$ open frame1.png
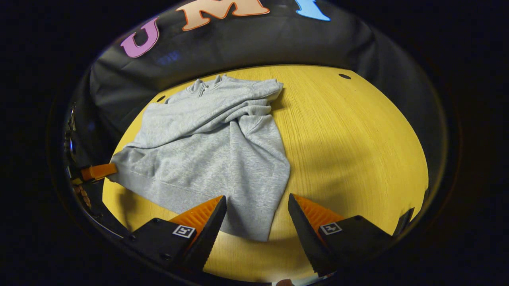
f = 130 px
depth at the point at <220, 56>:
375 millimetres
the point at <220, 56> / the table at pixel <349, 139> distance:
536 millimetres
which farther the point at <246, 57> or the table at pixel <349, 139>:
the point at <246, 57>
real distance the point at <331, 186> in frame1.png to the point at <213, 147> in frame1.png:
199 millimetres
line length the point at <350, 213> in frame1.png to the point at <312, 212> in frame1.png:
93 millimetres
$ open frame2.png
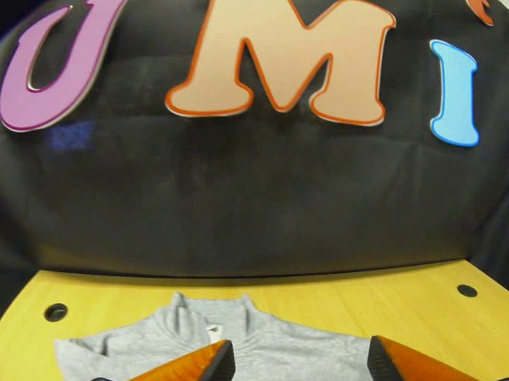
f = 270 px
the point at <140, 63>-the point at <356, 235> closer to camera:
the point at <140, 63>
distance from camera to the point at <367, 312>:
358 millimetres
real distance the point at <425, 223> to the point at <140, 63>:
624 millimetres
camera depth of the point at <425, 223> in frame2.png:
451 millimetres
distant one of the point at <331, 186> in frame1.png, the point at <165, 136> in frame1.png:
the point at <165, 136> in frame1.png
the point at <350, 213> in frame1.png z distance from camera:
118 millimetres
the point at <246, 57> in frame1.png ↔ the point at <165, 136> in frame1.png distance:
436 millimetres
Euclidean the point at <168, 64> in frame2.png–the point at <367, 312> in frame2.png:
556 millimetres
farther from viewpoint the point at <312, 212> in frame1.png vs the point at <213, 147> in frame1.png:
the point at <213, 147> in frame1.png
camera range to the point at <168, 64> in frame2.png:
343 millimetres
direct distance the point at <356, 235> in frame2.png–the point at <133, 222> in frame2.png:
401 millimetres
